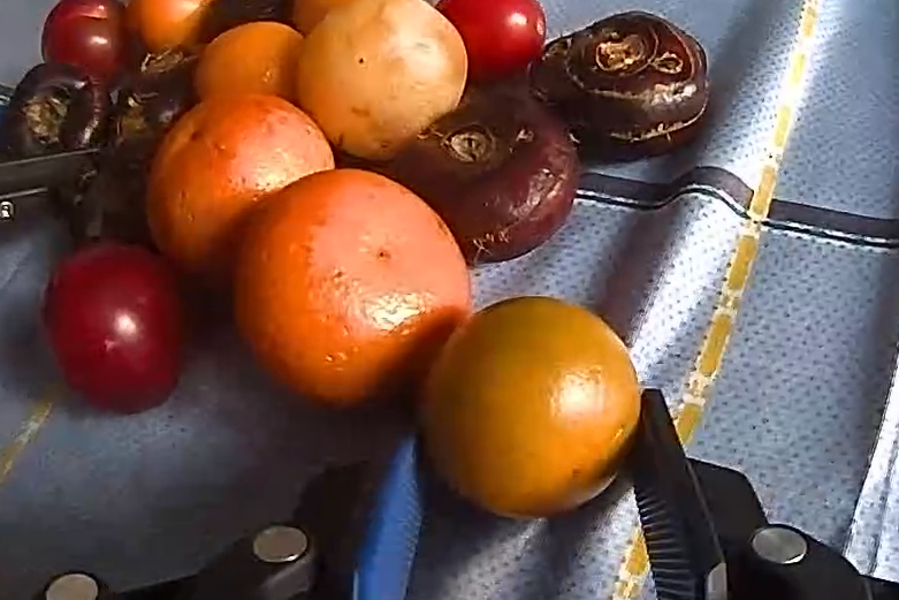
<question>Can I get the width of the brownish orange at (530, 401)?</question>
<answer>The brownish orange at (530, 401) is approximately 0.032 m in width.</answer>
